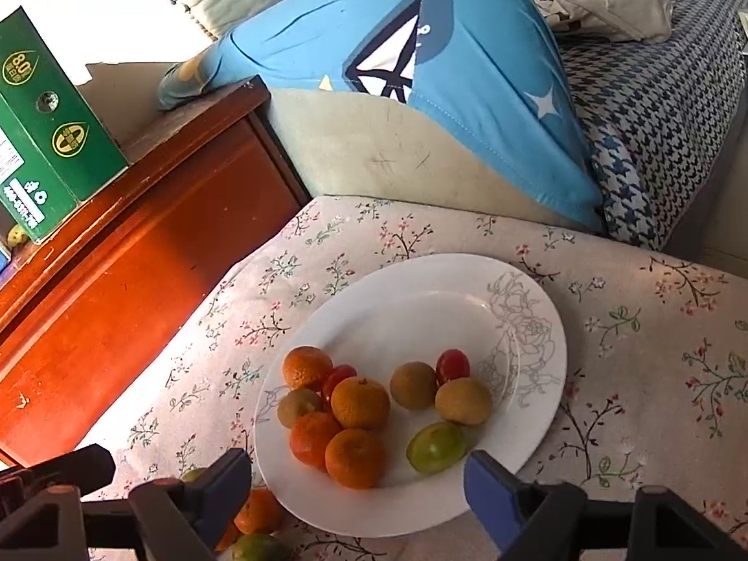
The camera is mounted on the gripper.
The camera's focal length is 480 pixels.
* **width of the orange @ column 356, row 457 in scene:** 3.1 cm
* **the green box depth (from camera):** 30.3 cm
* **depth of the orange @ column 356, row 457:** 24.3 cm
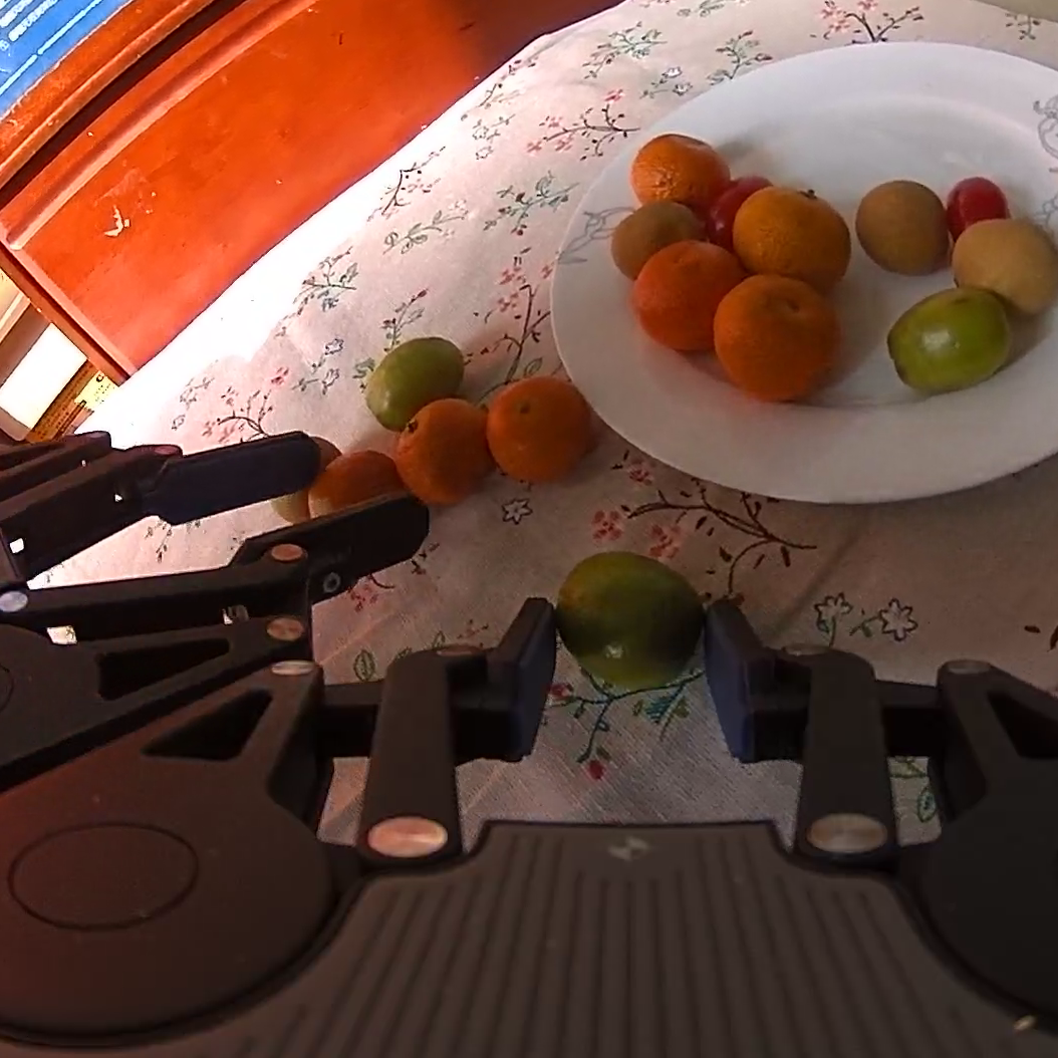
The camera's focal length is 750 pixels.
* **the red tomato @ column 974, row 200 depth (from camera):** 18.6 cm
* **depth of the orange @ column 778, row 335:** 17.6 cm
